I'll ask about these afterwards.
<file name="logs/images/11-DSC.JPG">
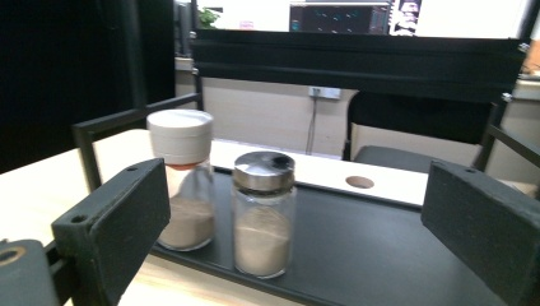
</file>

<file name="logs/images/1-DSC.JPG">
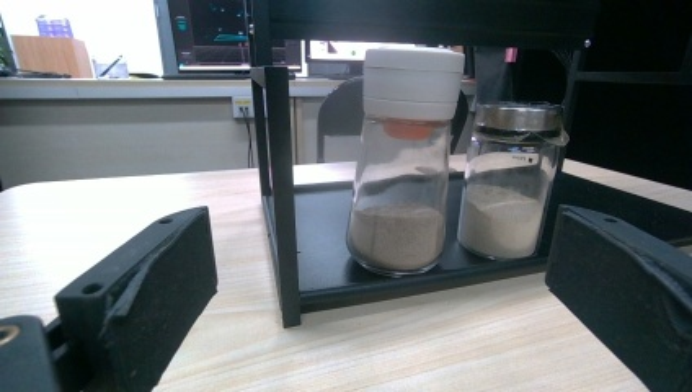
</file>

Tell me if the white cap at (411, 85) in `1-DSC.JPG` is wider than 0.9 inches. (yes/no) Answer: yes
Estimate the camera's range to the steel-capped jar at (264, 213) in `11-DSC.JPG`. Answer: about 9.1 inches
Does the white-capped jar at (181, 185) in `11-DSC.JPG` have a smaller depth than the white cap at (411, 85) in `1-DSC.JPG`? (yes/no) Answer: no
